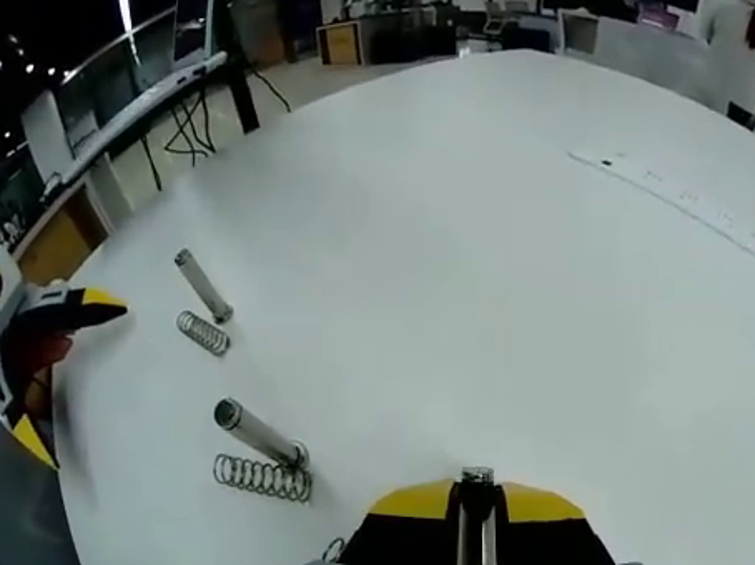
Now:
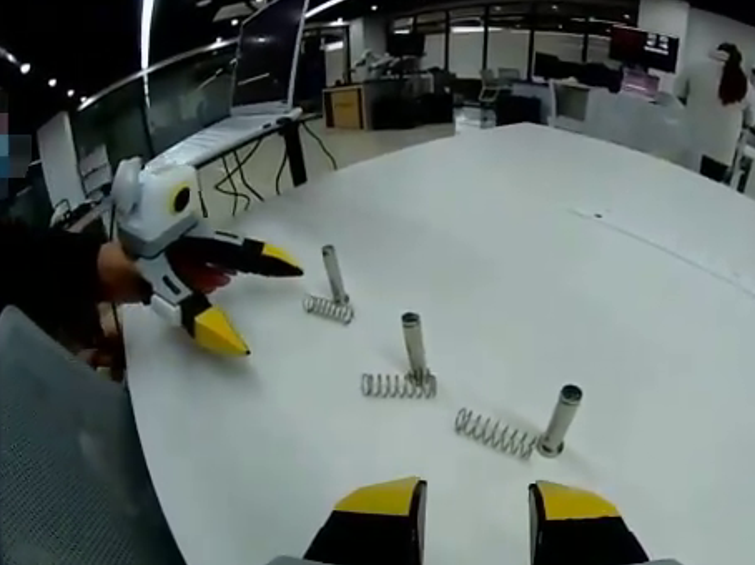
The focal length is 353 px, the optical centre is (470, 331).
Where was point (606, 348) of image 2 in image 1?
[596, 408]
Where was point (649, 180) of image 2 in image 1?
[672, 120]
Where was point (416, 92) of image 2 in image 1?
[417, 25]
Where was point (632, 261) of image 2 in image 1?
[652, 237]
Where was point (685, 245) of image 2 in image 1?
[723, 213]
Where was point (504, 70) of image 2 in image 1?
[511, 3]
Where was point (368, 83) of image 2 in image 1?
[365, 18]
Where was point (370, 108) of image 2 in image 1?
[367, 43]
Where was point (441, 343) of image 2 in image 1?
[331, 395]
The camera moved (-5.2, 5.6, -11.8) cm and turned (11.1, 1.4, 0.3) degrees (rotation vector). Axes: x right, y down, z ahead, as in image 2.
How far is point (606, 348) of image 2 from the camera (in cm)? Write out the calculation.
In image 1: (596, 408)
Lens distortion: too large to triangulate
Estimated depth ≈ 27.5 cm
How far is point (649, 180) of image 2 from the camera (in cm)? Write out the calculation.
In image 1: (672, 120)
Lens distortion: too large to triangulate
Estimated depth ≈ 63.9 cm
